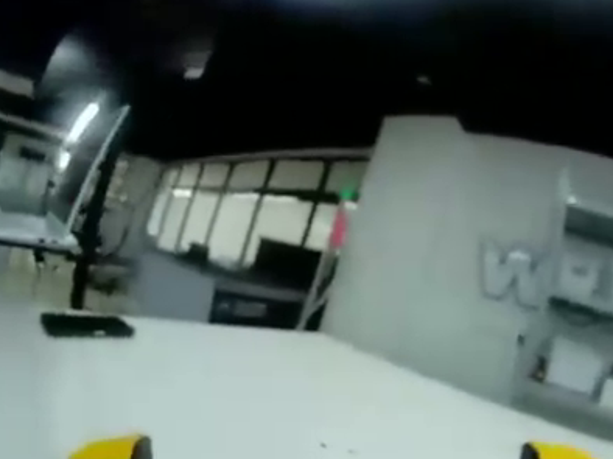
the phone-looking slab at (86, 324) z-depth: 44cm.
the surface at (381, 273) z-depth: 264cm.
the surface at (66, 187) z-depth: 54cm.
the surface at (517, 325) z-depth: 196cm.
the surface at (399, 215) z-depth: 270cm.
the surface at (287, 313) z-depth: 259cm.
